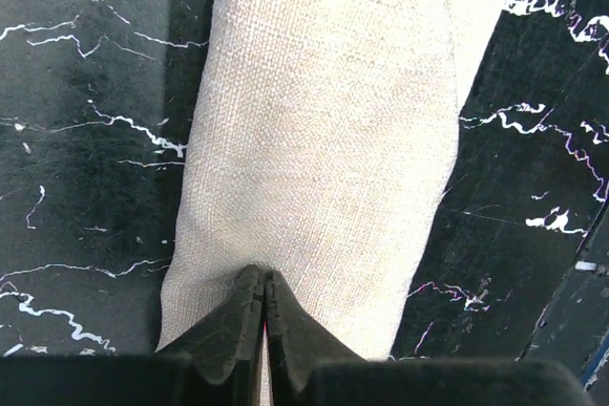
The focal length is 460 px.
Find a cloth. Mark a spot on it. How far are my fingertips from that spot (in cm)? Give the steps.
Where the fingertips would meet: at (262, 276), depth ≈ 14.9 cm
Cloth: at (344, 55), depth ≈ 11.2 cm
Forward = object depth - fingertip depth = 11.2 - 14.9 = -3.7 cm
Right of the fingertips ≈ 2.1 cm
Down from the fingertips ≈ -5.9 cm
Straight-line distance = √(forward² + right² + down²) = √((-3.7)² + 2.1² + (-5.9)²) = 7.3 cm
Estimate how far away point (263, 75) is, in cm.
11.1
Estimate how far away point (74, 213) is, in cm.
12.8
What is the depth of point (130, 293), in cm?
14.4
